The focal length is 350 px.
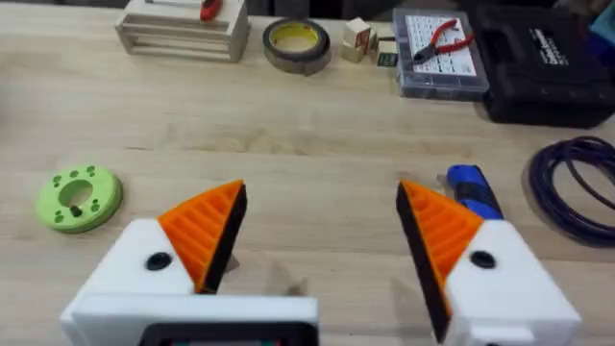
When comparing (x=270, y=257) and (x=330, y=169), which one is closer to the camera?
(x=270, y=257)

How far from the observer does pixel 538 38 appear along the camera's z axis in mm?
548

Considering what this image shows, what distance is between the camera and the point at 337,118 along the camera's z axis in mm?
524

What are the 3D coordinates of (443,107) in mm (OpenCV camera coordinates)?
(204, -94, 543)

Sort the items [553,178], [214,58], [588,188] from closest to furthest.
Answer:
1. [588,188]
2. [553,178]
3. [214,58]

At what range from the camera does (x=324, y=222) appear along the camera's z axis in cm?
43.3

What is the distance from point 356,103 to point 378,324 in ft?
1.029

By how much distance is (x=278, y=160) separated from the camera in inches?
18.87

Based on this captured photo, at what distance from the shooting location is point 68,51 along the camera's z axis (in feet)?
1.906

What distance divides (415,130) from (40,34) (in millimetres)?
647

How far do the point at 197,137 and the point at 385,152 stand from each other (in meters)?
0.265

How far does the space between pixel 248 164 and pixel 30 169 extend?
0.282m

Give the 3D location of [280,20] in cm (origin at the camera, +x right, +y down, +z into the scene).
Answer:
(-5.4, -25.4, 60.7)

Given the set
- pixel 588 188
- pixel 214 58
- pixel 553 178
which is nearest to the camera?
pixel 588 188

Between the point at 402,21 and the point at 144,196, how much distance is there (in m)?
0.491

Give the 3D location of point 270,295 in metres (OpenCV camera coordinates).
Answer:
(-0.045, 0.141, 0.387)

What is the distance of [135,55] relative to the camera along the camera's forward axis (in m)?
0.582

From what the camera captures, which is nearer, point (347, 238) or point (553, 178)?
point (347, 238)

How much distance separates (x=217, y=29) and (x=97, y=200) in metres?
0.314

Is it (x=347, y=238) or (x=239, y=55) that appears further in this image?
(x=239, y=55)

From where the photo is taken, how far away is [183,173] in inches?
18.21

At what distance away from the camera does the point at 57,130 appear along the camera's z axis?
1.615 ft

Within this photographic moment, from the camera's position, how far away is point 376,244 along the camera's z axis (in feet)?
1.382
